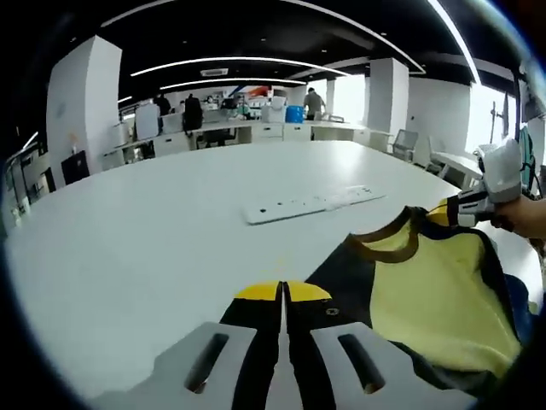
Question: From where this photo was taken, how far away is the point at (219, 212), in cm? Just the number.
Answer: 27.9

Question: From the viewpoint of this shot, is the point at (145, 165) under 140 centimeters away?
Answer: yes

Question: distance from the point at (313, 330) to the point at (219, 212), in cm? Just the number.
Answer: 25.0

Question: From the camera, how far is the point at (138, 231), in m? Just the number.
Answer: 0.220

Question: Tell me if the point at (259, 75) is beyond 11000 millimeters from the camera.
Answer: no

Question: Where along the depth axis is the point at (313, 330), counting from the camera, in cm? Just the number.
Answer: 5.8

